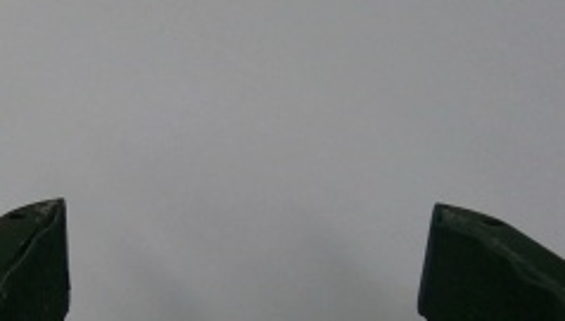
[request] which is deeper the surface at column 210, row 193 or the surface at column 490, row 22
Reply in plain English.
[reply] My answer is the surface at column 490, row 22.
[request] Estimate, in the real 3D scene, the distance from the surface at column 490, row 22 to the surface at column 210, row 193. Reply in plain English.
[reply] About 17.0 cm, straight-line.
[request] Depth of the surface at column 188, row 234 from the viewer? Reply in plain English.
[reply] About 18.3 cm from the camera.
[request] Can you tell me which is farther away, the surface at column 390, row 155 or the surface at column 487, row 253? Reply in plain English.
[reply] It's the surface at column 390, row 155.
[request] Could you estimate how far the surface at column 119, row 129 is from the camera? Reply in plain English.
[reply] 21.3 cm, roughly.
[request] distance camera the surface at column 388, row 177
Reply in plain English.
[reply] Approximately 20.8 cm.
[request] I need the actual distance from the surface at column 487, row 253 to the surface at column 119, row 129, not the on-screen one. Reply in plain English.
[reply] ~16.3 cm
